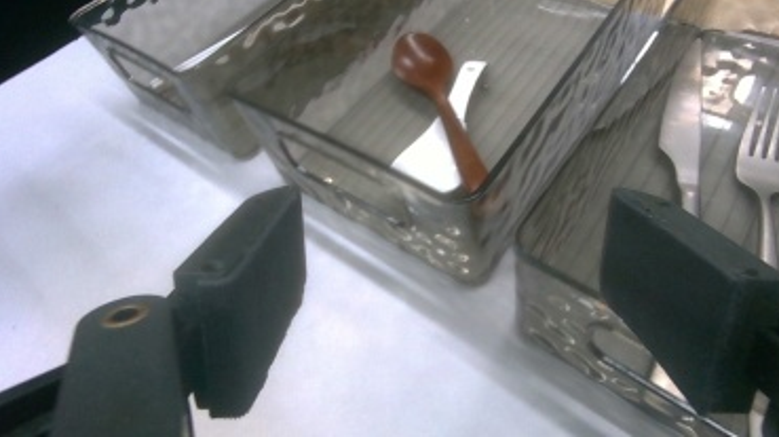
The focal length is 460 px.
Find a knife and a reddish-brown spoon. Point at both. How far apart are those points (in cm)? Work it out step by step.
Knife: at (680, 125), depth ≈ 26.3 cm
Reddish-brown spoon: at (440, 98), depth ≈ 28.5 cm
Offset in the image plane ≈ 13.9 cm
Depth offset = 28.5 - 26.3 = 2.2 cm
Total distance = √(offset in the image plane² + depth offset²) = √(13.9² + 2.2²) = 14.1 cm
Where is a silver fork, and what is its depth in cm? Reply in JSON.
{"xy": [767, 157], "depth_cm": 24.4}
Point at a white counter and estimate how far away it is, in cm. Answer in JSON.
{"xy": [60, 193], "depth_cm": 32.6}
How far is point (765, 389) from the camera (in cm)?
6.7
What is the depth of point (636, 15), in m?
0.255
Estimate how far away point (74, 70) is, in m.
0.425
